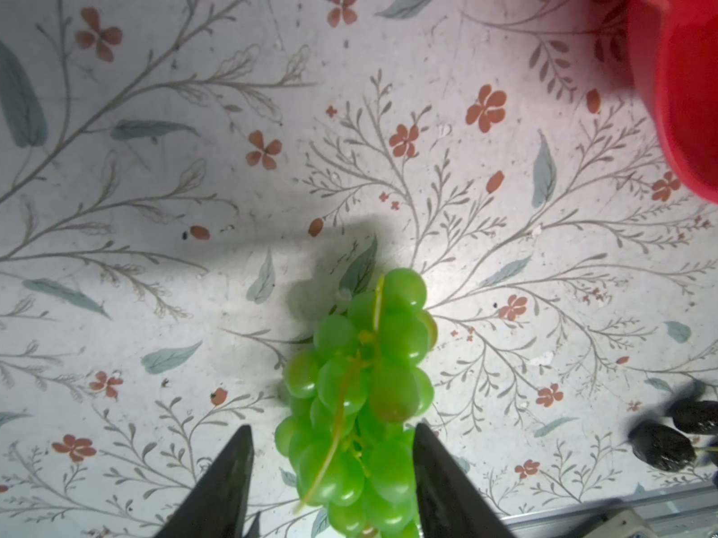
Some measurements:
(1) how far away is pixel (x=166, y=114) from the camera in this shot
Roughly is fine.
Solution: About 4 inches.
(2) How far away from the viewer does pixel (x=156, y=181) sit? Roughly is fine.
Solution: About 4 inches.
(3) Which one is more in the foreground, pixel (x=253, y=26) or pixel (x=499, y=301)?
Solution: Pixel (x=253, y=26).
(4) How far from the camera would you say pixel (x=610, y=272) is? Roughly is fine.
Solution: About 7 inches.
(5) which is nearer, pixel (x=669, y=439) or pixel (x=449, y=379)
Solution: Pixel (x=449, y=379).
